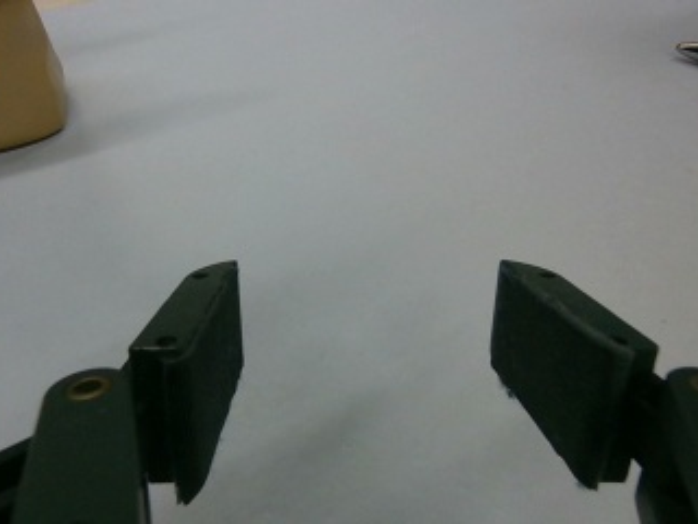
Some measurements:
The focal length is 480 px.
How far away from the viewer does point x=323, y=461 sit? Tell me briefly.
Roughly 13.1 centimeters from the viewpoint.
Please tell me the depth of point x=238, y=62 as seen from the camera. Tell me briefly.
Around 26.7 centimeters.
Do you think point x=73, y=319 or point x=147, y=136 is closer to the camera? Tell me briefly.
That would be point x=73, y=319.
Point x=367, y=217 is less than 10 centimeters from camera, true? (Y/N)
N
